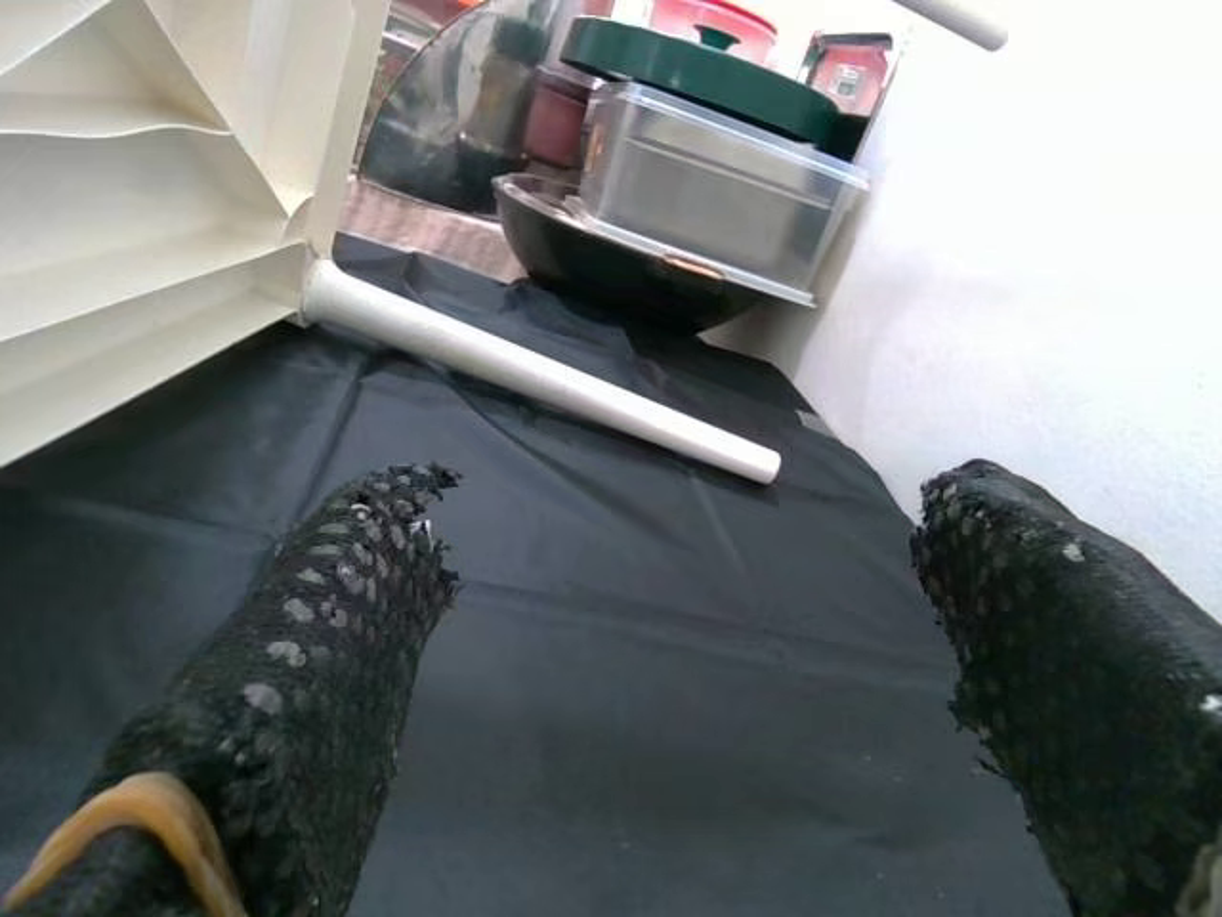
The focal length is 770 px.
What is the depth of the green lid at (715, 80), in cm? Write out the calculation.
True span: about 30.2 cm
Opposite edges: (569, 34), (835, 119)
Span in pixels = sqrt((835 - 569)^2 + (119 - 34)^2) = 279 px
Depth = focal length * true span / span in pixels = 770 * 30.2 / 279 = 83.3 cm
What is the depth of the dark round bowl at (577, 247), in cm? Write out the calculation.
True span: about 29.2 cm
Opposite edges: (497, 202), (715, 324)
Span in pixels = sqrt((715 - 497)^2 + (324 - 202)^2) = 250 px
Depth = focal length * true span / span in pixels = 770 * 29.2 / 250 = 89.9 cm
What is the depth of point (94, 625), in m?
0.259
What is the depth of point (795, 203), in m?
0.817
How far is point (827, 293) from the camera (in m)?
0.845
